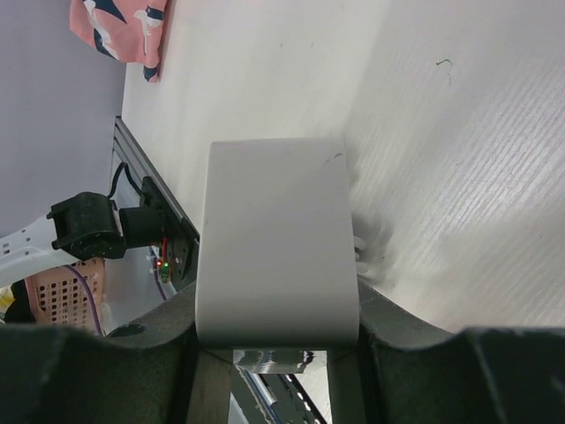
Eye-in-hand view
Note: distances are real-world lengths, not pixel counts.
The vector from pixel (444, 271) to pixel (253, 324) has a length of 0.206 m.
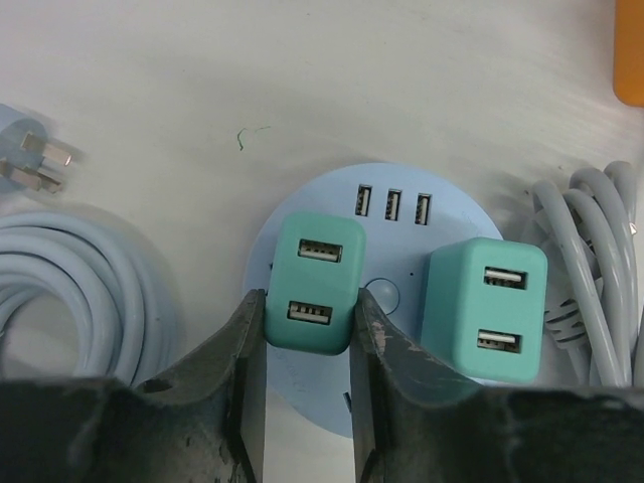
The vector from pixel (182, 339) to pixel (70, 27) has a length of 0.164 m.
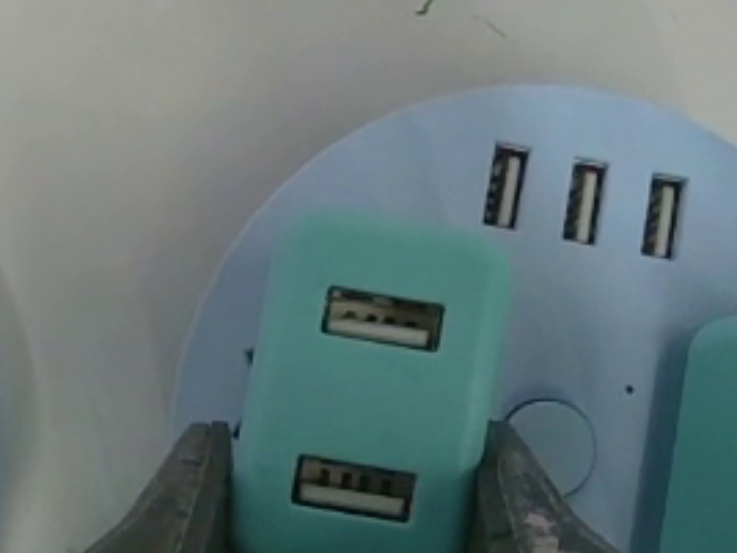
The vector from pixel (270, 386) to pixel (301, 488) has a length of 0.011 m.
